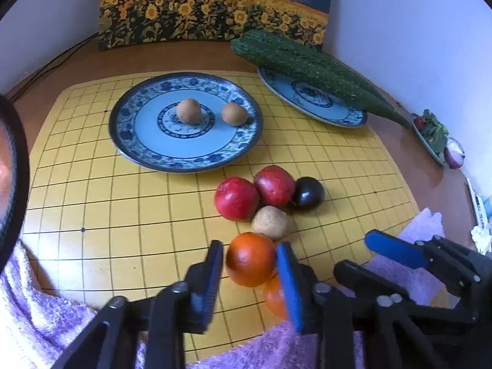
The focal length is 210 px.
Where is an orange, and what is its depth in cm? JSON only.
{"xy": [251, 258], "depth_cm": 11.4}
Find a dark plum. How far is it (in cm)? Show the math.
Pixel: (308, 192)
Endpoints: (305, 211), (313, 177)
Span in pixels = √((313 - 305)² + (211 - 177)²) = 35 px
Real span ≈ 2.7 cm
Distance from the camera = focal length · real span / span in pixels = 210 · 2.7 / 35 = 16.2 cm
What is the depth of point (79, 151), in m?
0.149
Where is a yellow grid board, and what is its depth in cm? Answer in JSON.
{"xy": [119, 199], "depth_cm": 14.0}
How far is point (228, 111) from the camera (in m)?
0.183
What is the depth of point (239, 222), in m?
0.156
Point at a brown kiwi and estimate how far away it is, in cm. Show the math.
Pixel: (272, 222)
Endpoints: (255, 215), (292, 232)
Span in pixels = √((292 - 255)² + (232 - 215)²) = 41 px
Real span ≈ 2.8 cm
Distance from the camera = focal length · real span / span in pixels = 210 · 2.8 / 41 = 14.3 cm
